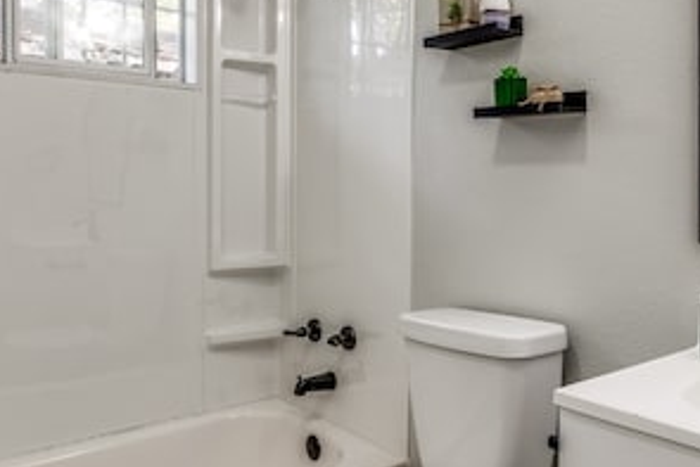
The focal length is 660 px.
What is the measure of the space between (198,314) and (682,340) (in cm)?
168

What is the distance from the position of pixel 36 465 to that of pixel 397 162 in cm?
141

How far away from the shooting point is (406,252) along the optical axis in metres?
2.03

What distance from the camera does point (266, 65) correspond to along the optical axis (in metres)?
2.52

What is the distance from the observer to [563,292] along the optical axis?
1567 mm

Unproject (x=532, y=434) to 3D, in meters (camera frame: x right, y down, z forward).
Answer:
(0.42, 0.45, 1.49)

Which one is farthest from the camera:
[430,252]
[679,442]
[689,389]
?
[430,252]

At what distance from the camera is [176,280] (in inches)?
95.4

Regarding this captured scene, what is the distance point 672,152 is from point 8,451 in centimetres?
206

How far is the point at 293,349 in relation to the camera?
8.54 ft

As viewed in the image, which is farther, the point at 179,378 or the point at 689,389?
the point at 179,378

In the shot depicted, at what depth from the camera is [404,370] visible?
6.73 feet

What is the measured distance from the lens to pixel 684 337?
133cm

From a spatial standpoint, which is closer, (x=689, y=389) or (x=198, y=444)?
(x=689, y=389)

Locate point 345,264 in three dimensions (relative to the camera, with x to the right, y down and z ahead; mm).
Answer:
(-5, 99, 2310)

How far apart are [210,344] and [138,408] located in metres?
0.31

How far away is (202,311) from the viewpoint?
8.16 feet

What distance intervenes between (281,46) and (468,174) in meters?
1.09

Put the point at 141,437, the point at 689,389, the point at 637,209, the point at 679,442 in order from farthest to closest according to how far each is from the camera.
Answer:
the point at 141,437 → the point at 637,209 → the point at 689,389 → the point at 679,442

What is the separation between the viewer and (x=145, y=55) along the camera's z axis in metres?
2.40

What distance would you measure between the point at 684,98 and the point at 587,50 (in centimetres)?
27

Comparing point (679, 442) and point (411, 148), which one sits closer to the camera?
point (679, 442)

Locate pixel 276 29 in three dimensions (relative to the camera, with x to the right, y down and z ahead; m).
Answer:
(-0.27, -0.79, 2.54)
